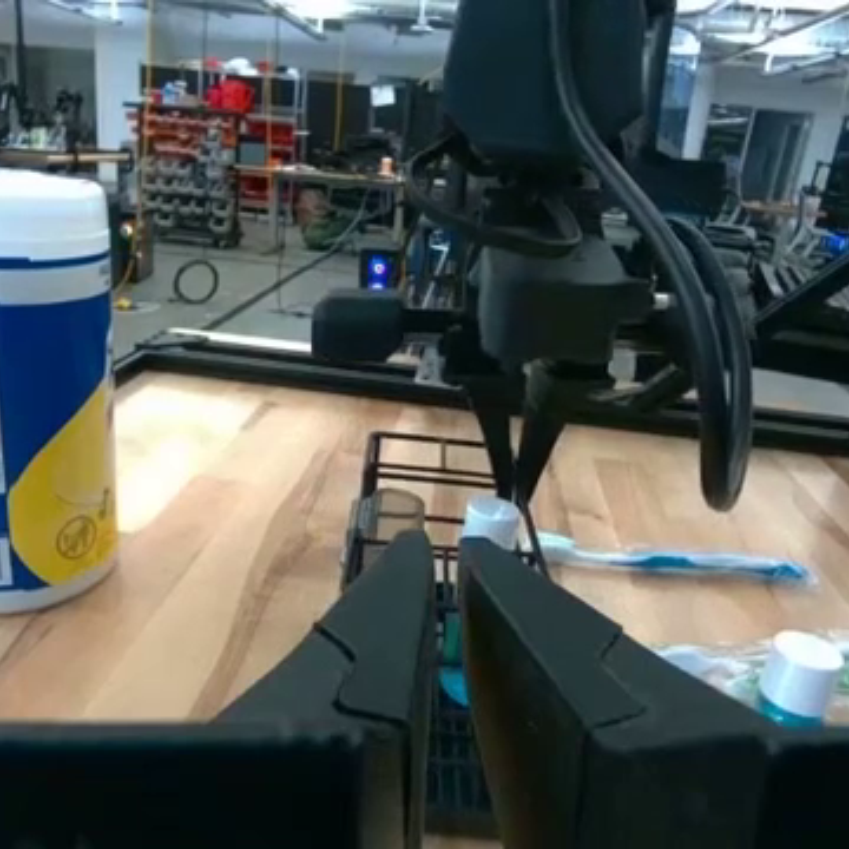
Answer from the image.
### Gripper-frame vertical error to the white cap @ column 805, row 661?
6.2 inches down.

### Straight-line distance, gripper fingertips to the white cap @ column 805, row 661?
12.1 inches.

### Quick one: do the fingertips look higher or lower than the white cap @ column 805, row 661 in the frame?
Higher.

